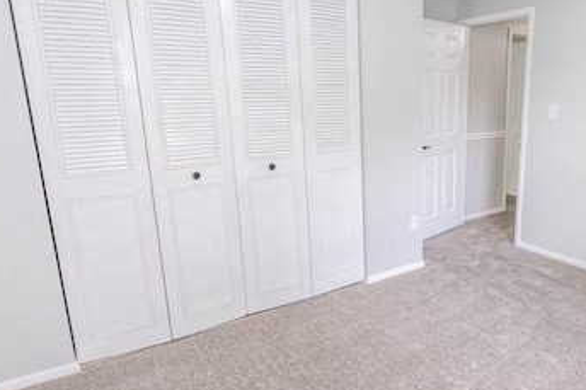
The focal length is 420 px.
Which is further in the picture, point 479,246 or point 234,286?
point 479,246

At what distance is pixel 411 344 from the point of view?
89.8 inches

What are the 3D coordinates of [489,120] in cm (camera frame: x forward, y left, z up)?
(421, -218, 83)

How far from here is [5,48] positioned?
2.16 m

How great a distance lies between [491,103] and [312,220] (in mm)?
2667

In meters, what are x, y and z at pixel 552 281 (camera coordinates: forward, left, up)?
(2.78, -1.96, -0.66)

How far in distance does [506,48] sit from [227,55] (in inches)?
129

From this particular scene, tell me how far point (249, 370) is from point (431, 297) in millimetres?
1304

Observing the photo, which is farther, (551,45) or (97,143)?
(551,45)

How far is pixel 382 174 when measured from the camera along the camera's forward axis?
3.02 metres

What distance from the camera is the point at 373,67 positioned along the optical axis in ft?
9.26

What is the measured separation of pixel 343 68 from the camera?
277 centimetres

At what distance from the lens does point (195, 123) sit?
2514 millimetres

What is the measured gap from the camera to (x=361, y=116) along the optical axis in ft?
9.42

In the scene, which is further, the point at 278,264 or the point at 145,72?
the point at 278,264

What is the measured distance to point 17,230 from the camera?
2299mm

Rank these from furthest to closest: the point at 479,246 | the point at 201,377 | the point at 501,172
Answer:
1. the point at 501,172
2. the point at 479,246
3. the point at 201,377

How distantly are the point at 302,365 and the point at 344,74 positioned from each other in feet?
5.97

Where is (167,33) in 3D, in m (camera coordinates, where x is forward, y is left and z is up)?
(2.39, 0.61, 0.85)

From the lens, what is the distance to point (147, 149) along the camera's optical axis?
8.01 feet

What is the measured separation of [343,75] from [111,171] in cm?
146

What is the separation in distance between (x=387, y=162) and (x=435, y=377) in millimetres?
1554

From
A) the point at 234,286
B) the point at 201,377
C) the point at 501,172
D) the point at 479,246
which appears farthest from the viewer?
the point at 501,172
